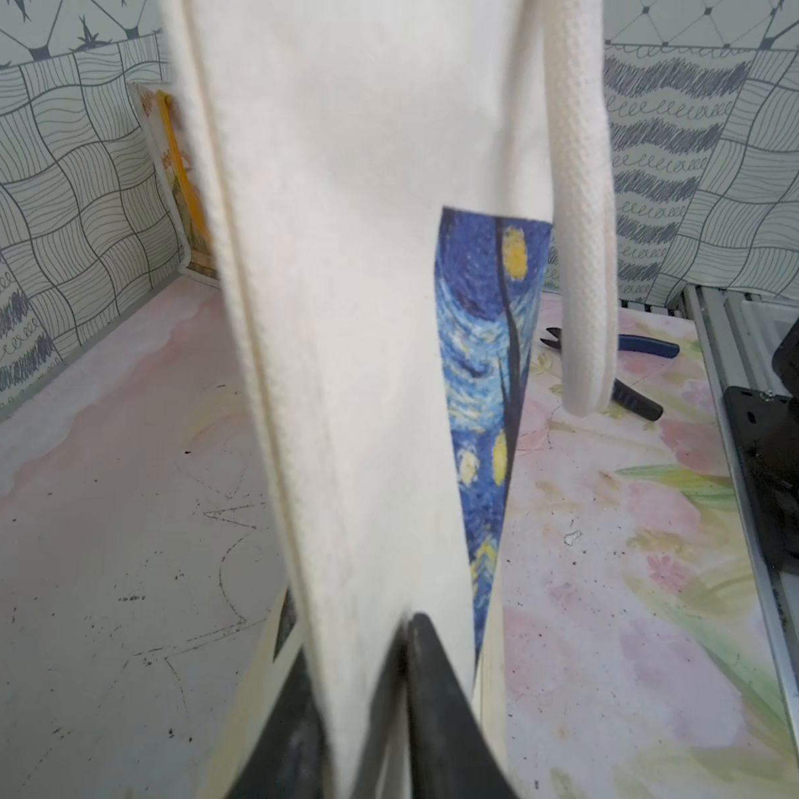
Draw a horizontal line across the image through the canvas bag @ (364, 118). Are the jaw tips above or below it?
In the image, the jaw tips are below the canvas bag @ (364, 118).
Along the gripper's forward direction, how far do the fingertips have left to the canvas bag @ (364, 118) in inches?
About 0.8 in, forward only.
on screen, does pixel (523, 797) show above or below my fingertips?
In the 2D image, pixel (523, 797) is below the fingertips.
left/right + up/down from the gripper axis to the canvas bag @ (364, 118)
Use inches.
The offset is 0.0 in to the left and 3.6 in up.
